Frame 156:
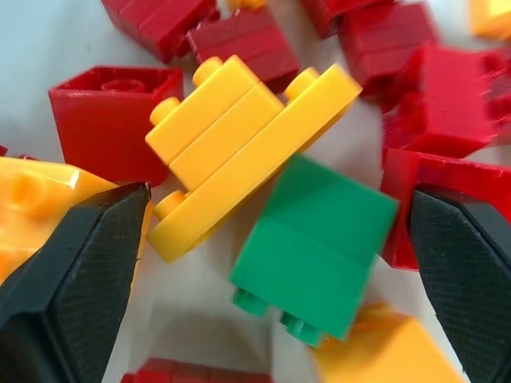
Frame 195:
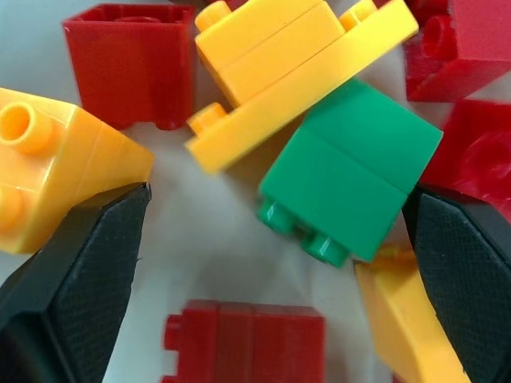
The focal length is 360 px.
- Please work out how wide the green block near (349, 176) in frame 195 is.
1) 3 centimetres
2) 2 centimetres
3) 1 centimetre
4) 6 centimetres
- 1)
